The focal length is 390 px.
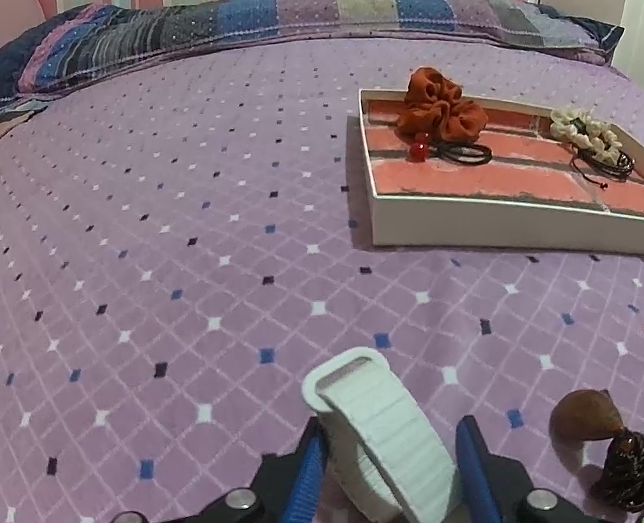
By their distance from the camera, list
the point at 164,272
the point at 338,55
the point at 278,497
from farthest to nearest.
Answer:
the point at 338,55
the point at 164,272
the point at 278,497

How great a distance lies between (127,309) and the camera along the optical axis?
20.5 cm

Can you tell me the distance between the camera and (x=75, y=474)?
128 millimetres

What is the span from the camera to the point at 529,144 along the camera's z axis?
14.48 inches

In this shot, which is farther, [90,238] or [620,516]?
[90,238]

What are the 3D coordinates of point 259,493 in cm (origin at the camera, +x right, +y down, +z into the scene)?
(-1.6, 5.0, 7.5)

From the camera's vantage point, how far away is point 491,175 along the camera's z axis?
1.005 feet

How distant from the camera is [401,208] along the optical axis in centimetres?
21.8

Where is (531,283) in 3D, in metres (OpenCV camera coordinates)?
(0.118, 0.010, 0.200)

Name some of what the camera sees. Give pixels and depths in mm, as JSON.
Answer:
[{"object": "white watch", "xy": [389, 452], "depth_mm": 90}, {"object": "tray", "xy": [523, 223], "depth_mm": 216}, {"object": "bed", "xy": [147, 261], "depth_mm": 239}]

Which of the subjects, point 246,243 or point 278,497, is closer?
point 278,497

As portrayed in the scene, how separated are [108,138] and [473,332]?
51.8 centimetres

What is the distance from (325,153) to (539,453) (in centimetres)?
28.9

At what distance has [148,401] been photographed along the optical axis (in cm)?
15.7

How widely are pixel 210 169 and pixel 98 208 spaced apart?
108 mm

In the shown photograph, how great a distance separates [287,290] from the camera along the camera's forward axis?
0.674 ft

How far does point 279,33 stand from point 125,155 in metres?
0.713

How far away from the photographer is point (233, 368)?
0.553 feet
